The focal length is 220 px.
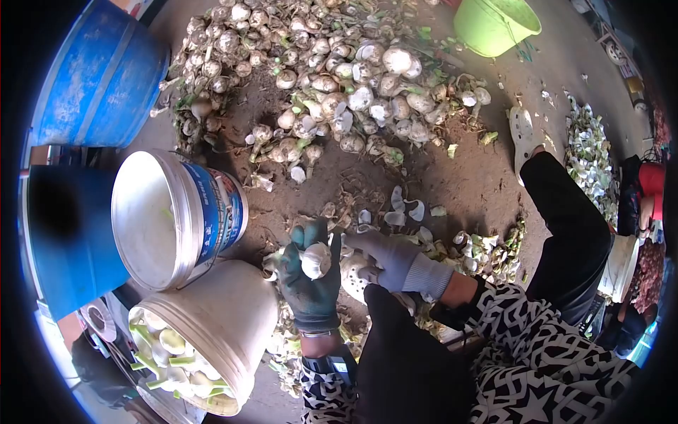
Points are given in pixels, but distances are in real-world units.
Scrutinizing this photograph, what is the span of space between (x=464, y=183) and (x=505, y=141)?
9.15 inches

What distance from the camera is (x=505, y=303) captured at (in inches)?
9.26

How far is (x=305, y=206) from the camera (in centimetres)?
57.5

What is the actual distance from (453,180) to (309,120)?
0.42 meters

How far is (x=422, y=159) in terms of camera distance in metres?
0.56

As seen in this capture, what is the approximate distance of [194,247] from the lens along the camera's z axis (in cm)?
30.6

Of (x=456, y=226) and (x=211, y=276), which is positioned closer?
(x=211, y=276)

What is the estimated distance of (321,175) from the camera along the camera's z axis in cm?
57.2

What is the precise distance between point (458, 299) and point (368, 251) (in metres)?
0.16

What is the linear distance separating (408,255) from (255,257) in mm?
460

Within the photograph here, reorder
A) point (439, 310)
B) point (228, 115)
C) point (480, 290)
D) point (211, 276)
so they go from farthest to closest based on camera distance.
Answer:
point (228, 115), point (211, 276), point (439, 310), point (480, 290)

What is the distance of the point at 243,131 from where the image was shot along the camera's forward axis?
22.02 inches

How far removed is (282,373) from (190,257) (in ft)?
1.96

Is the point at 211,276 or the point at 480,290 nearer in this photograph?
the point at 480,290

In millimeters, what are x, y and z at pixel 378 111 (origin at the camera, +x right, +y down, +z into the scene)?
(68, -224, 465)

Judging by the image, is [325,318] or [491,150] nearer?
[325,318]

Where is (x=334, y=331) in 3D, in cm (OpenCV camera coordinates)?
(-2.3, 19.7, 30.9)

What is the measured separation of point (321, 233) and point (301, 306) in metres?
0.12

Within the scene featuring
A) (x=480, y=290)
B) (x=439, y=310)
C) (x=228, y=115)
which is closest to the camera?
(x=480, y=290)

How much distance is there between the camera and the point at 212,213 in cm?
38.7

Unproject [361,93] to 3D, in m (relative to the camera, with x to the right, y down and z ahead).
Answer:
(0.027, -0.248, 0.421)

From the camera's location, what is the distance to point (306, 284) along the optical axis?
313mm

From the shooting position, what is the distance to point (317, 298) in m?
0.31
